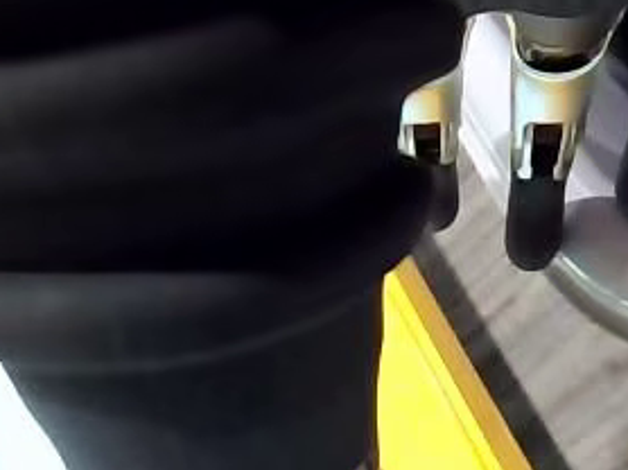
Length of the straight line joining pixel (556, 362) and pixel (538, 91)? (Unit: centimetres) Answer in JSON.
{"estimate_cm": 60.8}
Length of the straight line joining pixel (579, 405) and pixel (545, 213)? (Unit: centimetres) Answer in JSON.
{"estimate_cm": 57.3}
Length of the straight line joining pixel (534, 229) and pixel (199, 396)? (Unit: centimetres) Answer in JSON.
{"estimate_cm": 10.2}
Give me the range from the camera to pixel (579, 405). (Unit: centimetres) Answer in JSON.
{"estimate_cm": 64.3}
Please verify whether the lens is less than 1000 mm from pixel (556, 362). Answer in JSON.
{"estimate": true}
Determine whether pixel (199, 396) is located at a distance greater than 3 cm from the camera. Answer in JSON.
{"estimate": true}
